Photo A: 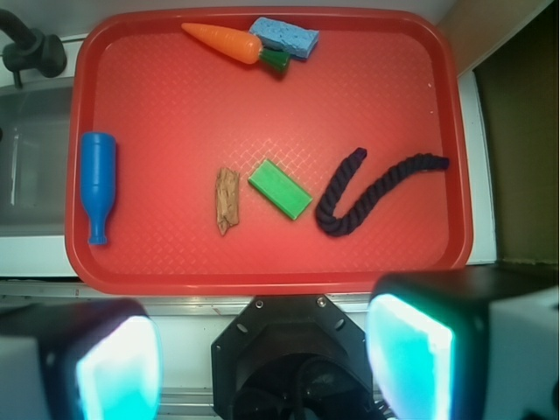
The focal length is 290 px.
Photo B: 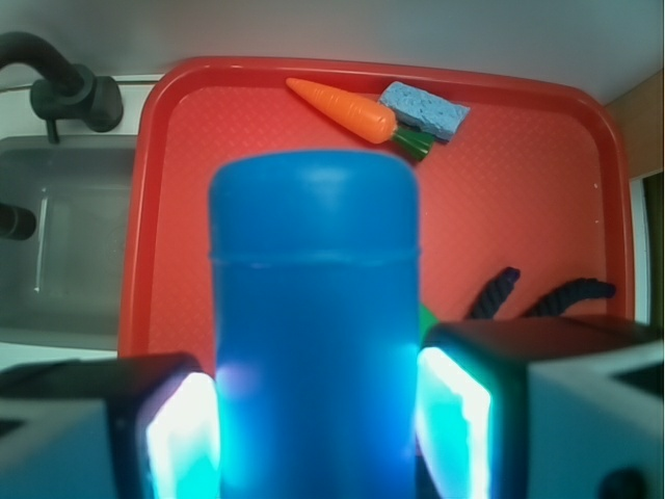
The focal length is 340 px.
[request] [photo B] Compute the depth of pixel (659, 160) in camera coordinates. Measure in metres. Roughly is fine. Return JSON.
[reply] {"result_m": 0.24}
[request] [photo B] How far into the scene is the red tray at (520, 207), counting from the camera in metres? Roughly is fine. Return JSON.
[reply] {"result_m": 0.27}
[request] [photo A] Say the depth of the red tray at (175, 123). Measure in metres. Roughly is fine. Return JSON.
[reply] {"result_m": 0.30}
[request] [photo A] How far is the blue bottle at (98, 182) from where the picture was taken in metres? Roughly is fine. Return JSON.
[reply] {"result_m": 0.27}
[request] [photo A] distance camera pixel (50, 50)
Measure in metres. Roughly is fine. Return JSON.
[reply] {"result_m": 0.28}
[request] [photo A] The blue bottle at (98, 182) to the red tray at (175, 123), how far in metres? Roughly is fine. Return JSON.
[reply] {"result_m": 0.10}
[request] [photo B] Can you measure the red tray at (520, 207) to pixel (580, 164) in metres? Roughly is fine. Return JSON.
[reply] {"result_m": 0.07}
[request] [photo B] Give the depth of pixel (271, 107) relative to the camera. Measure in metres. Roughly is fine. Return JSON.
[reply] {"result_m": 0.27}
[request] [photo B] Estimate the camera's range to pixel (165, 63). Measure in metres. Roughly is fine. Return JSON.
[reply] {"result_m": 0.26}
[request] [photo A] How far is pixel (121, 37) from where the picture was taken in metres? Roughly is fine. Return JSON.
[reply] {"result_m": 0.30}
